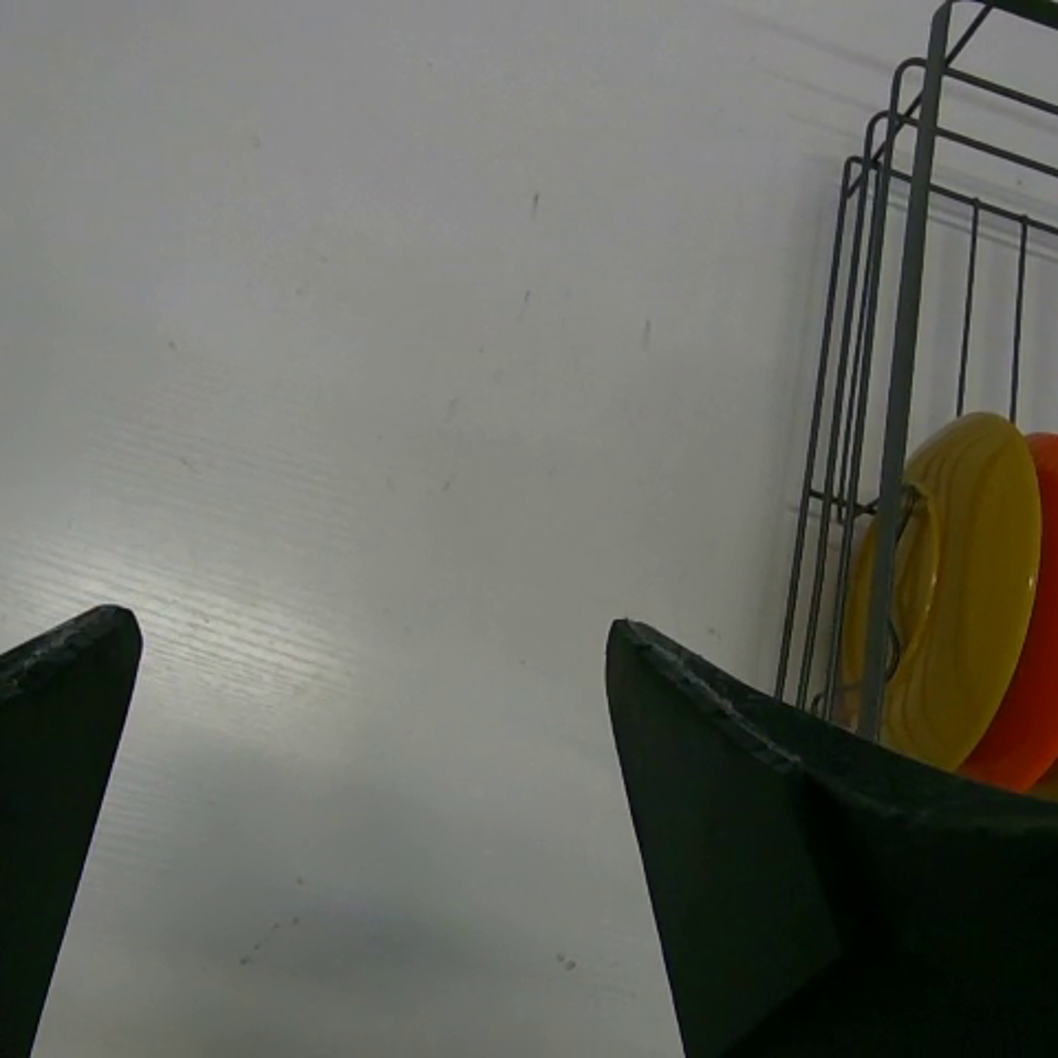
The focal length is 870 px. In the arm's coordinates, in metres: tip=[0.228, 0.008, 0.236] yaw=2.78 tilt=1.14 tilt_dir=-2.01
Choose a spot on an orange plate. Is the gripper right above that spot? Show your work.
Orange plate: at (1045, 699)
Spot straight below the gripper: (295, 707)
Error right in the picture: about 0.235 m
Error up in the picture: about -0.001 m
Picture right, in the arm's axes = (cos(yaw), sin(yaw)) = (cos(2.78), sin(2.78)) = (-0.935, 0.354)
Picture up, in the arm's axes = (-sin(yaw), cos(yaw)) = (-0.354, -0.935)
Move = error right * picture right + error up * picture up = 0.235 * (-0.935, 0.354) + (-0.001) * (-0.354, -0.935) = (-0.219, 0.084) m
Goal = tip + move = (0.228, 0.008) + (-0.219, 0.084) = (0.009, 0.092) m
Distance to move = sqrt((-0.219)^2 + 0.084^2) = 0.235 m
Lined up (within 0.02 m)? 0.235 >= 0.02, so no
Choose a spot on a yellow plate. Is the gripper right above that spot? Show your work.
Yellow plate: at (966, 552)
Spot straight below the gripper: (295, 707)
Error right in the picture: about 0.218 m
Error up in the picture: about 0.049 m
Picture right, in the arm's axes = (cos(yaw), sin(yaw)) = (cos(2.78), sin(2.78)) = (-0.935, 0.354)
Picture up, in the arm's axes = (-sin(yaw), cos(yaw)) = (-0.354, -0.935)
Move = error right * picture right + error up * picture up = 0.218 * (-0.935, 0.354) + 0.049 * (-0.354, -0.935) = (-0.221, 0.031) m
Goal = tip + move = (0.228, 0.008) + (-0.221, 0.031) = (0.007, 0.039) m
Distance to move = sqrt((-0.221)^2 + 0.031^2) = 0.223 m
Lined up (within 0.02 m)? 0.223 >= 0.02, so no
